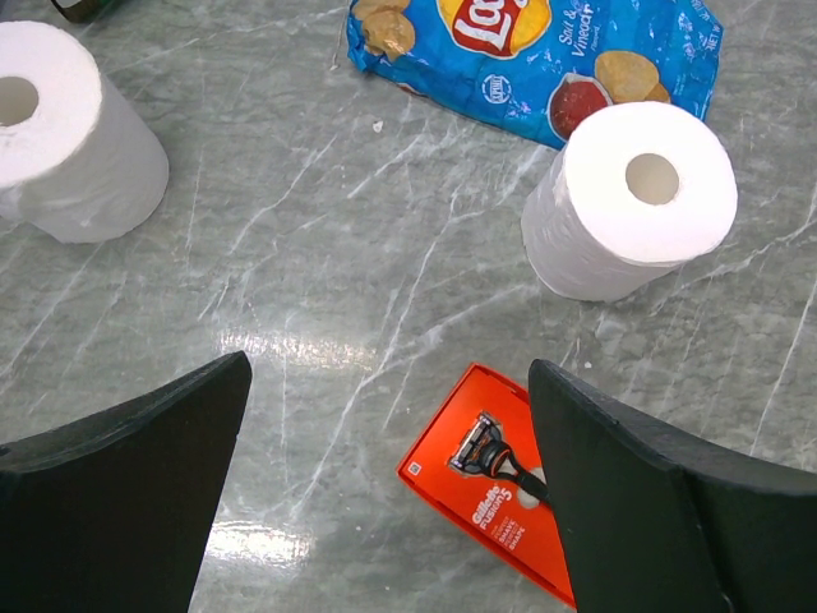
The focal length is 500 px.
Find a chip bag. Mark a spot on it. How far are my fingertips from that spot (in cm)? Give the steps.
Where the fingertips would meet: pixel (386, 369), depth ~ 14.9 cm
Chip bag: pixel (526, 67), depth ~ 40.0 cm
Ahead = object depth - fingertip depth = 40.0 - 14.9 = 25.1 cm
Right of the fingertips ~ 10.2 cm
Down from the fingertips ~ -21.3 cm
Distance = sqrt(ahead**2 + right**2 + down**2) = sqrt(25.1**2 + 10.2**2 + (-21.3)**2) = 34.5 cm
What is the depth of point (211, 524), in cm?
12.4
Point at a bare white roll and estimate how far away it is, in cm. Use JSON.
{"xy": [83, 165], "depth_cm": 30.5}
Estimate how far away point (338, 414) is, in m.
0.367
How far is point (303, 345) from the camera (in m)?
0.376
